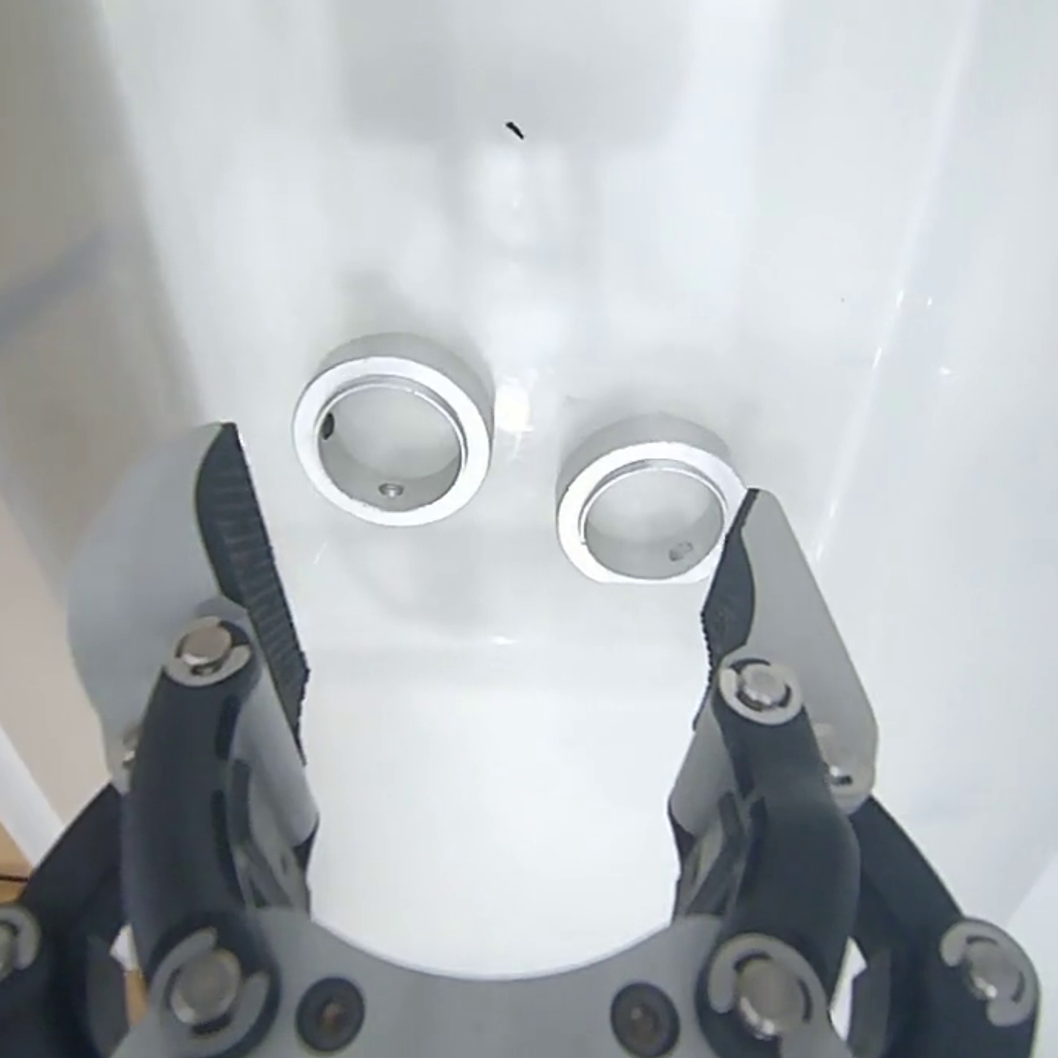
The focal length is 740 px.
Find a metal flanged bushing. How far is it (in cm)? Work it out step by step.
Location: (391, 423)
Endpoints: (295, 430), (490, 430)
Apparent span = 490 − 295 = 195 px
Real span ≈ 5.0 cm
Depth = focal length × real span ÷ apparent span = 740 × 5.0 ÷ 195 = 19.0 cm
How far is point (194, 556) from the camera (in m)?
0.10
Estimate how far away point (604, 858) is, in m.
0.31
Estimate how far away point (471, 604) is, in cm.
23.1
